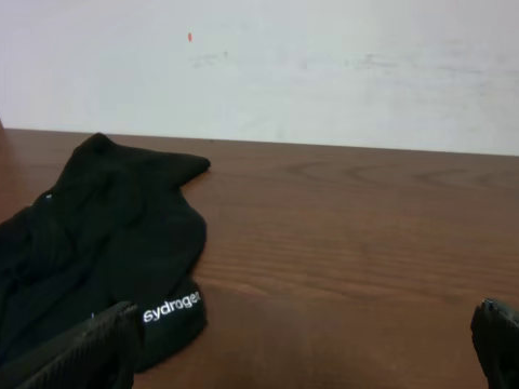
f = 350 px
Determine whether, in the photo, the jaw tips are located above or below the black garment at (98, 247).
below
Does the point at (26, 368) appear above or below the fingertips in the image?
below
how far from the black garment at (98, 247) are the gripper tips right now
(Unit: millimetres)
about 314 millimetres
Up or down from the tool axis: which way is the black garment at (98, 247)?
down
